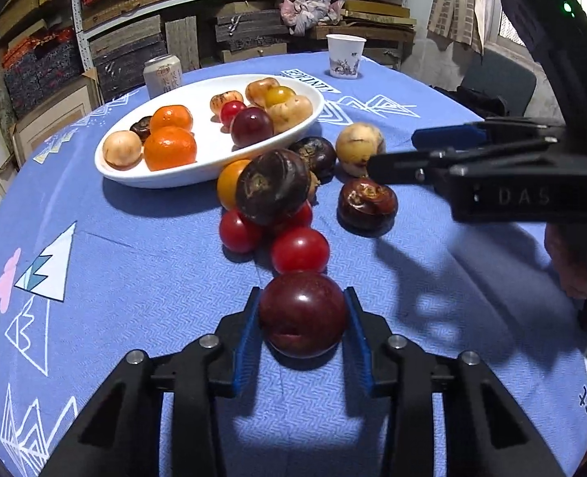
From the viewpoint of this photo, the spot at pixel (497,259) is 143 millimetres away.
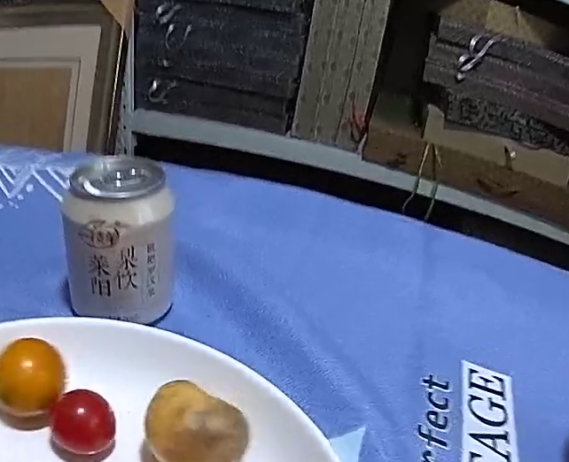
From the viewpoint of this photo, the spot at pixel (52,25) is 1154 millimetres away.
